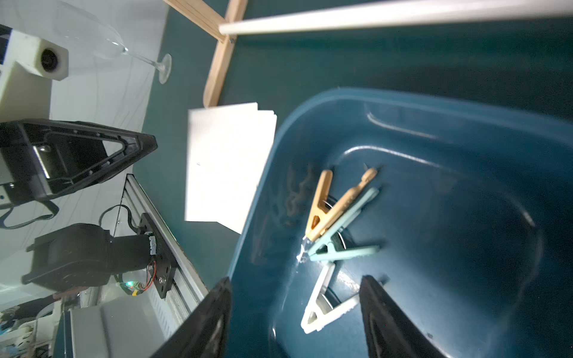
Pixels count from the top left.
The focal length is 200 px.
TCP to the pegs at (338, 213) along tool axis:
7.6cm.
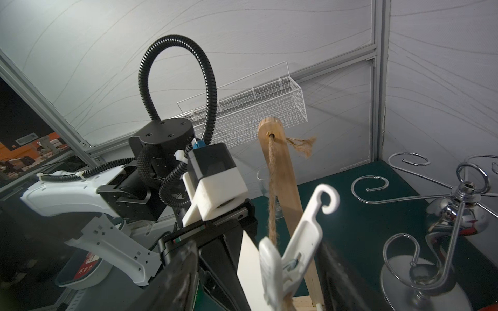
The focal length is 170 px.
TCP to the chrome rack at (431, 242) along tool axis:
11.7cm.
